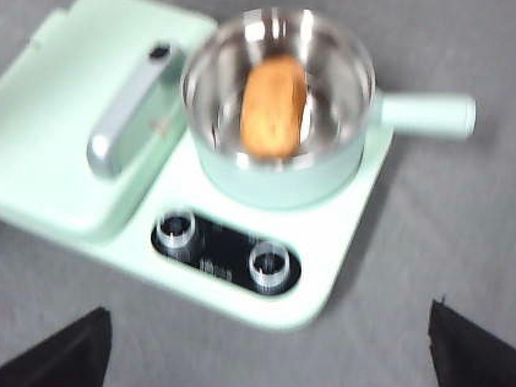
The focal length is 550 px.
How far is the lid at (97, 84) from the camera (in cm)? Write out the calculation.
Real span ≈ 25.2 cm
Edge pixels: (12, 222), (149, 1)
Span in the image = √((149 - 12)² + (222 - 1)²) = 260 px
Depth = focal length · real span / span in the image = 550 · 25.2 / 260 = 53.3 cm
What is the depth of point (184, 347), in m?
0.489
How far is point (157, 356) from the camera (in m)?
0.486
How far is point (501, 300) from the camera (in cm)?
49.5
